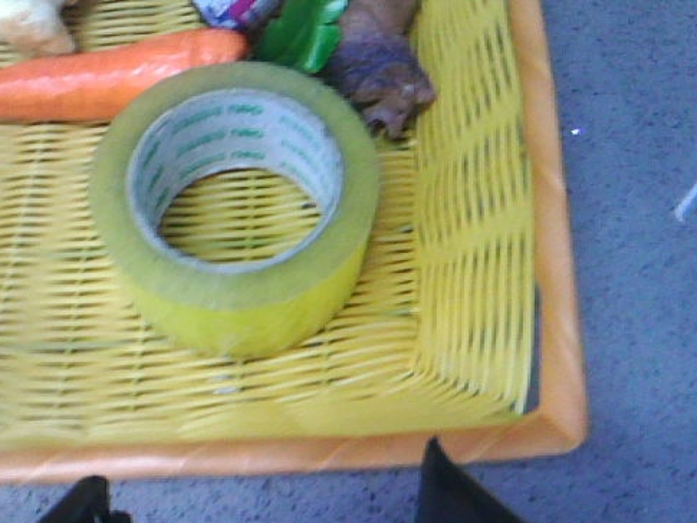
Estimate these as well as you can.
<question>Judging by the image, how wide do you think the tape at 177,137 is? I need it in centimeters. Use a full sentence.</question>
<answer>The true width of the tape at 177,137 is 10.8 centimeters.</answer>
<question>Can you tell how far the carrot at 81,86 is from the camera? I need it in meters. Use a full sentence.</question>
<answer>The carrot at 81,86 appears at a camera distance of 0.323 meters.</answer>
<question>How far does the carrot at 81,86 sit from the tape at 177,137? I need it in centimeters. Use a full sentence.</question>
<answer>The 3D distance between the tape at 177,137 and the carrot at 81,86 comes to 6.4 centimeters.</answer>
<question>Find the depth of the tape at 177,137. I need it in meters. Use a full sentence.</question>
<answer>The tape at 177,137 is at a depth of 0.291 meters.</answer>
